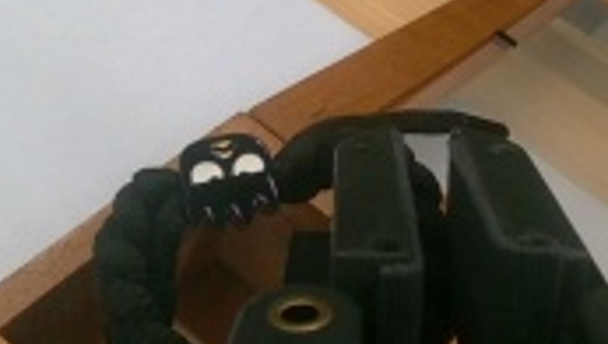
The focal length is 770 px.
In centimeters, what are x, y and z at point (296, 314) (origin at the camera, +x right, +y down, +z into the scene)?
(0.0, 1.3, 7.0)

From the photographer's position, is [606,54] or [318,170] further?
[606,54]

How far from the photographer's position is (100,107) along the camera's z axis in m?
0.219

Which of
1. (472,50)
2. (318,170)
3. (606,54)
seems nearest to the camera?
(318,170)

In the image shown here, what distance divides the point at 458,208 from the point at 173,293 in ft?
0.114

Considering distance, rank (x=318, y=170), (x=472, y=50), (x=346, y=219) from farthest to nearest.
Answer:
(x=472, y=50)
(x=318, y=170)
(x=346, y=219)

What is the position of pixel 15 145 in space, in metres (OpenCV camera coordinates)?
(-0.076, -0.007, 0.206)

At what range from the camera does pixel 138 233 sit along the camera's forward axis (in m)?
0.093

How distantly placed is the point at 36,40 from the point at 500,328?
7.58 inches

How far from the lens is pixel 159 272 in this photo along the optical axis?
0.092 metres

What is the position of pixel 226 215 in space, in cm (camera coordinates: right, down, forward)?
(-0.9, 0.5, 9.6)

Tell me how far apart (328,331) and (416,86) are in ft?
0.429

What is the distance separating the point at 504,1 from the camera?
0.238 meters

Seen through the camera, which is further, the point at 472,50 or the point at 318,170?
the point at 472,50

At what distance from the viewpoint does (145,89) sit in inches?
8.93

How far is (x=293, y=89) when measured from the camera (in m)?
0.170

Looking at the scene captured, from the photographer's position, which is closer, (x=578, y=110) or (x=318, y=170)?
(x=318, y=170)

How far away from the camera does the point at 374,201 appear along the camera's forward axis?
8.3 cm

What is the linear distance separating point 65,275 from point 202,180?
47mm

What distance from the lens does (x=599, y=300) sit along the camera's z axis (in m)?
0.069

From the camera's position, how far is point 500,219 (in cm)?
7.5

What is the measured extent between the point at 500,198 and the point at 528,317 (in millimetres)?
13

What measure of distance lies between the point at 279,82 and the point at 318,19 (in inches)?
1.37
